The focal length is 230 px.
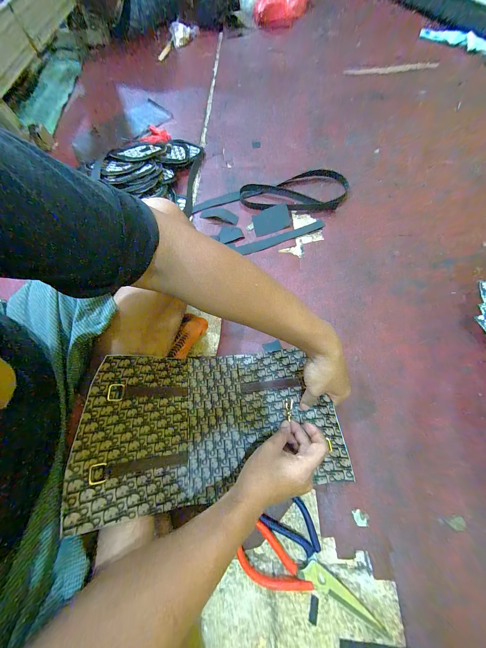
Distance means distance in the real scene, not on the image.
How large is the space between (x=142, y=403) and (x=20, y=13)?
1.345 m

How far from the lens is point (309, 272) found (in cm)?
52.7

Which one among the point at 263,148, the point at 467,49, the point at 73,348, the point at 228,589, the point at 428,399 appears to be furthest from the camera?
the point at 467,49

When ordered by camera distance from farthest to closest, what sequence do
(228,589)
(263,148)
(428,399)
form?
(263,148) > (428,399) > (228,589)

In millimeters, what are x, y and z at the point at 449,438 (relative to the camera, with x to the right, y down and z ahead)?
(342, 189, 380)

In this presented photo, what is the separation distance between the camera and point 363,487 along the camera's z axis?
1.194ft

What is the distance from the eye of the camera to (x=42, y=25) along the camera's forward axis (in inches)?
30.88

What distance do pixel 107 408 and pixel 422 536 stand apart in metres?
0.489

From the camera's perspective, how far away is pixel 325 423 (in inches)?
14.32

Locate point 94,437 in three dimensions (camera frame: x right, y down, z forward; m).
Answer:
(-0.193, 0.148, 0.298)

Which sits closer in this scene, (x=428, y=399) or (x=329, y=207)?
(x=428, y=399)

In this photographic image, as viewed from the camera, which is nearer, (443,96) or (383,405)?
(383,405)

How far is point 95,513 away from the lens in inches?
10.53

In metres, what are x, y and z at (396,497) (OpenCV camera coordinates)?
(0.239, 0.269, 0.356)

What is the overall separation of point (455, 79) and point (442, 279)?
3.760 feet

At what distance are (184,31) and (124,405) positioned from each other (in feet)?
5.632

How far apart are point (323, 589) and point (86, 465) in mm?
362

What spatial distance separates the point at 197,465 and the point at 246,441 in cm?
8.8

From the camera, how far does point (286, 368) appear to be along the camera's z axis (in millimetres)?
404

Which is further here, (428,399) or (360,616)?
(428,399)

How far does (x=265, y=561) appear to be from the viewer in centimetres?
33.8

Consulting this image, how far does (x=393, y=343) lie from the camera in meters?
0.447

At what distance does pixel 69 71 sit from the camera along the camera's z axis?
0.902m
